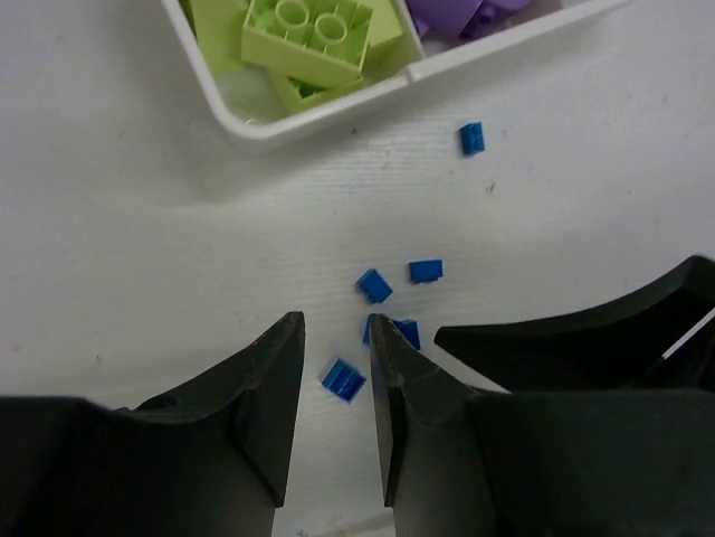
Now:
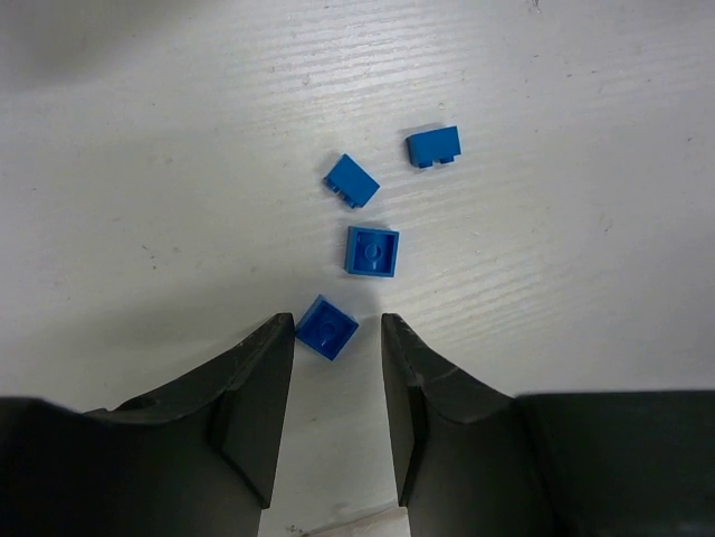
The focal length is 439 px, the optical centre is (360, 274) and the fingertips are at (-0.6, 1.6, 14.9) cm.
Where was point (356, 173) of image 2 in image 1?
[378, 281]
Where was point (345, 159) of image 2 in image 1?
[372, 271]
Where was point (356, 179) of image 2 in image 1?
[378, 285]
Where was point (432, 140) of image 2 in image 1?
[425, 266]
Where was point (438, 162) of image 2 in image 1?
[428, 280]
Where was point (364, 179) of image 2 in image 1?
[383, 285]
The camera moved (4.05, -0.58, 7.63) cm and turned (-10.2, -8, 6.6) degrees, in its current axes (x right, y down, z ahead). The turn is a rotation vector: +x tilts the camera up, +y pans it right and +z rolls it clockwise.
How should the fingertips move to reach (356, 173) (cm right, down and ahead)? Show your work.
Match in image 1: (378, 281)
Lens distortion: small
Without the rotation = (378, 281) rotated by (10.2, 8, -6.6) degrees = (437, 196)
Parallax in x = 437 - 356 = 81 px
Pixels from centre = 437 - 360 = 77 px
Depth = (focal length * move right - pixels from centre * move ahead) / parallax = (439 * 4.05 - 77 * 7.63) / 81 = (1777.95 - 587.51) / 81 = 1190.44 / 81 = 14.7 cm
Right of the camera = (x - centre x) * depth / focal length = (356 - 360) * 14.7 / 439 = -0.1 cm
Down from the camera = (y - centre y) * depth / focal length = (173 - 274) * 14.7 / 439 = -3.4 cm
Offset = (right, down, depth) - fingertips = (-0.1, -3.4, 14.7) - (-0.6, 1.6, 14.9) = (0.5, -5.0, -0.2) cm
Would closing now pinch that exact spot? no
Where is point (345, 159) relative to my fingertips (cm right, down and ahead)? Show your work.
Match in image 1: (372, 271)
Lens distortion: small
Without the rotation = (372, 271) rotated by (10.2, 8, -6.6) degrees = (430, 186)
Parallax in x = 430 - 345 = 85 px
Pixels from centre = 430 - 360 = 70 px
Depth = (focal length * move right - pixels from centre * move ahead) / parallax = (439 * 4.05 - 70 * 7.63) / 85 = (1777.95 - 534.1) / 85 = 1243.85 / 85 = 14.6 cm
Right of the camera = (x - centre x) * depth / focal length = (345 - 360) * 14.6 / 439 = -0.5 cm
Down from the camera = (y - centre y) * depth / focal length = (159 - 274) * 14.6 / 439 = -3.8 cm
Offset = (right, down, depth) - fingertips = (-0.5, -3.8, 14.6) - (-0.6, 1.6, 14.9) = (0.1, -5.4, -0.3) cm
Would closing now pinch that exact spot? no
